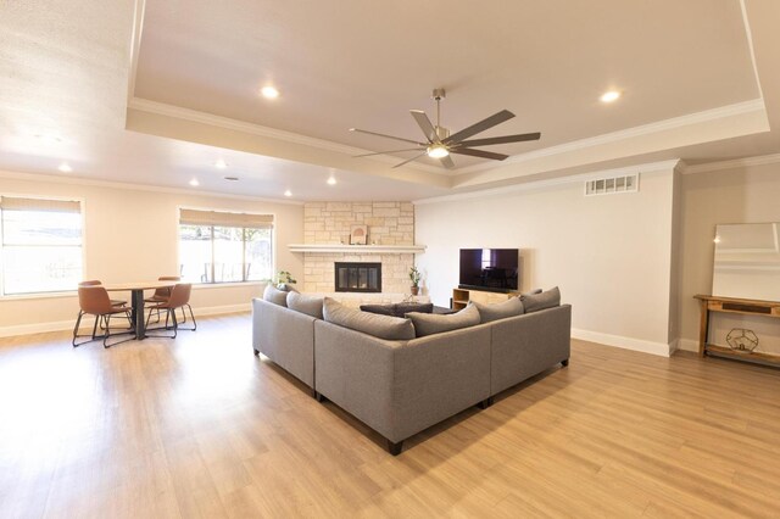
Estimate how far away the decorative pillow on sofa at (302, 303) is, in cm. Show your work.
Opposite edges: (285, 301), (322, 307)
Actual size ~ 37.2 cm
Size in pixels = sqrt((322 - 285)**2 + (307 - 301)**2) = 37 px
Focal length ~ 340 px
Depth = focal length * actual size / size in pixels = 340 * 37.2 / 37 = 341.8 cm
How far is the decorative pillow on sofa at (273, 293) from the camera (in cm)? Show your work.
Opposite edges: (263, 291), (287, 303)
Actual size ~ 31.2 cm
Size in pixels = sqrt((287 - 263)**2 + (303 - 291)**2) = 27 px
Depth = focal length * actual size / size in pixels = 340 * 31.2 / 27 = 392.9 cm
